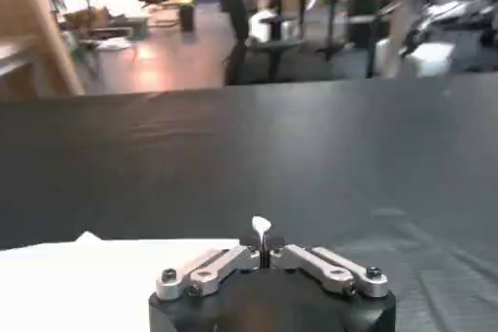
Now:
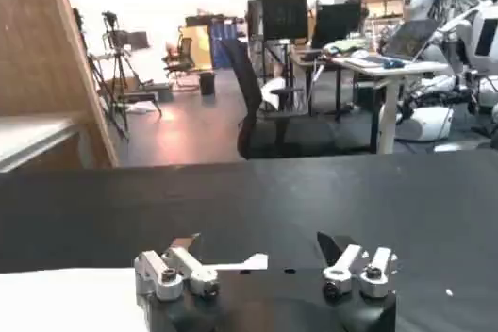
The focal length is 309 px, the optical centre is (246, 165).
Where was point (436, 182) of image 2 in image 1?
out of view
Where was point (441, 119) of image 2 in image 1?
[442, 56]
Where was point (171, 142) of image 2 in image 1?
[148, 82]
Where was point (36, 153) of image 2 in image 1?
out of view
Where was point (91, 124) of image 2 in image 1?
[45, 51]
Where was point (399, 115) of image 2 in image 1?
[403, 48]
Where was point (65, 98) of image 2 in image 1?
[11, 19]
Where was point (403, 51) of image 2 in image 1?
out of view
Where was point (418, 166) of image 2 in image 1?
[475, 89]
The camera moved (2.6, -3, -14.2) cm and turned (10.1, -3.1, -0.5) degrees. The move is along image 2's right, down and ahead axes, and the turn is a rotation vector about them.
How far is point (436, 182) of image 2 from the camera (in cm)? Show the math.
Match in image 1: out of view, so can't triangulate
Estimated depth: about 49.8 cm
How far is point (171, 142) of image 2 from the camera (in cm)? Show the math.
Match in image 1: (148, 82)
Lens distortion: small
Without the rotation = (148, 82) rotated by (-10.1, 3.1, 0.5) degrees = (169, 138)
Shift in y = 138 - 142 = -4 px, too small to triangulate
Estimated depth: about 337.8 cm
